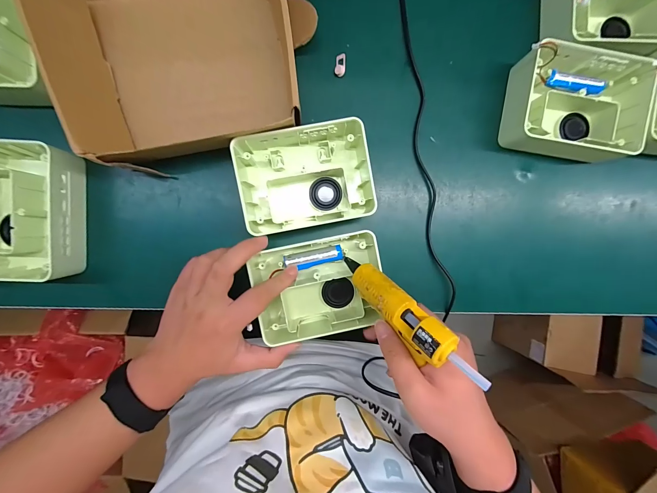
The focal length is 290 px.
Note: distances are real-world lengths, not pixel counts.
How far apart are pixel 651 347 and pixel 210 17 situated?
5.390 ft

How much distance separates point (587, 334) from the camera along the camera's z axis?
848 mm

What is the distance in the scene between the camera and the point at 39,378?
26.39 inches

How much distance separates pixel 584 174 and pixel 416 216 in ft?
0.726

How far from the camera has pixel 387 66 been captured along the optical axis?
345 millimetres

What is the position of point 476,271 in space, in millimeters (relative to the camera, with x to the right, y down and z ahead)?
(191, 32, 369)

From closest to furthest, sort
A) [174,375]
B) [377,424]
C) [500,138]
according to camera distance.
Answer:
[174,375] → [377,424] → [500,138]

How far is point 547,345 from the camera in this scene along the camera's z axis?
2.880 ft

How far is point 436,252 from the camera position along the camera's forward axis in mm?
360

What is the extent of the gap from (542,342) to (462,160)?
2.748ft

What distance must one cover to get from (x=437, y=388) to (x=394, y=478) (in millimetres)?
103

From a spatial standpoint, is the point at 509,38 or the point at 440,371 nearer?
the point at 440,371

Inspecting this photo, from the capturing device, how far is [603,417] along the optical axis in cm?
81.4

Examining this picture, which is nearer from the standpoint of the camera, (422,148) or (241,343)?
(241,343)

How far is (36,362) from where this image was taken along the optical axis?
701 mm

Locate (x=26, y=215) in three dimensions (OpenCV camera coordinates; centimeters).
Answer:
(-32.4, -3.3, 30.6)

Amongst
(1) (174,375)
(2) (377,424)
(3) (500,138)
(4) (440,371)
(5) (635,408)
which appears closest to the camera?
(4) (440,371)

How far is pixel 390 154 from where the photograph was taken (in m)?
0.354

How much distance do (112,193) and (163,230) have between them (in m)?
0.078

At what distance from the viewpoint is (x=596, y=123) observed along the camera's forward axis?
1.137ft

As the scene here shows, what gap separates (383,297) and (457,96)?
0.266 m

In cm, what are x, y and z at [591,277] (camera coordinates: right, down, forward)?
(35.1, 4.1, 38.2)

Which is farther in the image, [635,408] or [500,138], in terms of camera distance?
[635,408]
